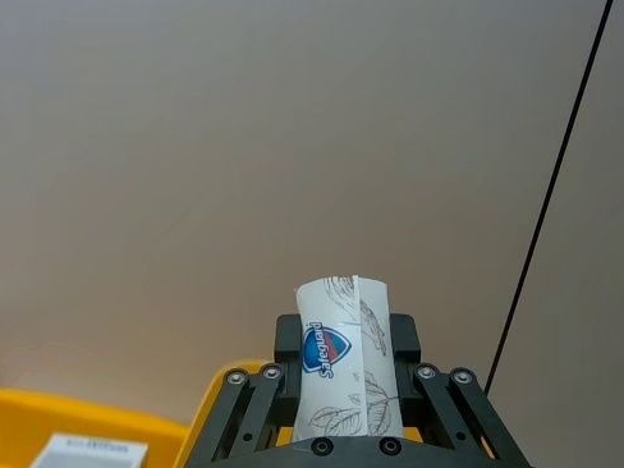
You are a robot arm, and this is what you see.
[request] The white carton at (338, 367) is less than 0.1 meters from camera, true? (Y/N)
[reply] N
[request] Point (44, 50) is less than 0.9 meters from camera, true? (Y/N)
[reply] Y
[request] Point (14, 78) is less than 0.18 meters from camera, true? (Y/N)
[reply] N
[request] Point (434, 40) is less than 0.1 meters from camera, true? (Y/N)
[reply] N
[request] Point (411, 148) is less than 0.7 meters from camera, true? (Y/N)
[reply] Y
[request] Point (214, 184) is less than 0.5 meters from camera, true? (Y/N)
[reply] Y
